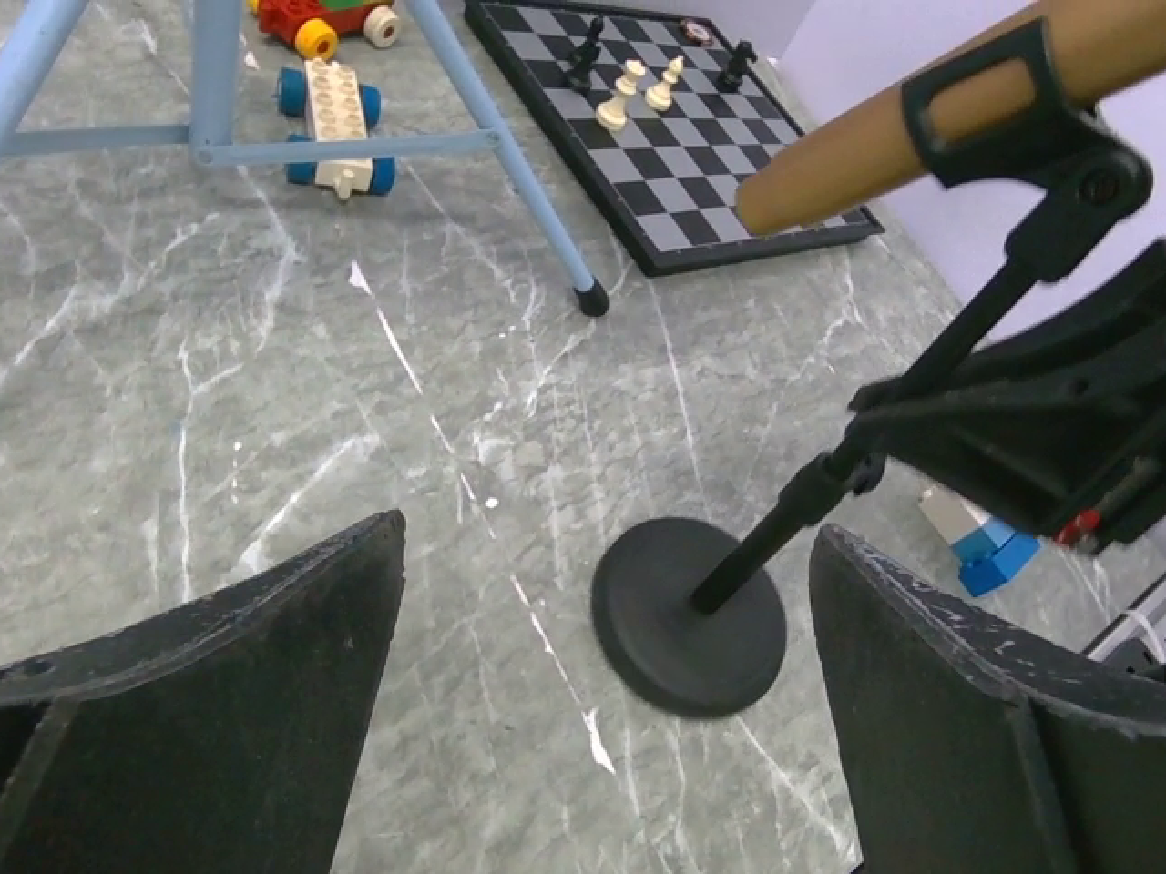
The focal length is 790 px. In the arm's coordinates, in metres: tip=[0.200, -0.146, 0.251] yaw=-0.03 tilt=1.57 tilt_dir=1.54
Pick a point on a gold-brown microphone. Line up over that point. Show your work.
Gold-brown microphone: at (1119, 40)
Going straight down, the gripper lands at: (358, 817)
Gap right in the image ~ 0.093 m
Gap up in the image ~ 0.121 m
Image right, in the arm's axes = (cos(yaw), sin(yaw)) = (cos(-0.03), sin(-0.03)) = (1.000, -0.030)
Image up, in the arm's axes = (-sin(yaw), cos(yaw)) = (0.030, 1.000)
Move = gap right * image right + gap up * image up = 0.093 * (1.000, -0.030) + 0.121 * (0.030, 1.000) = (0.097, 0.118) m
Goal = tip + move = (0.200, -0.146) + (0.097, 0.118) = (0.297, -0.028) m
Distance to move = sqrt(0.097**2 + 0.118**2) = 0.153 m
Lined up to begin with (within 0.02 m)? 0.153 >= 0.02, so no
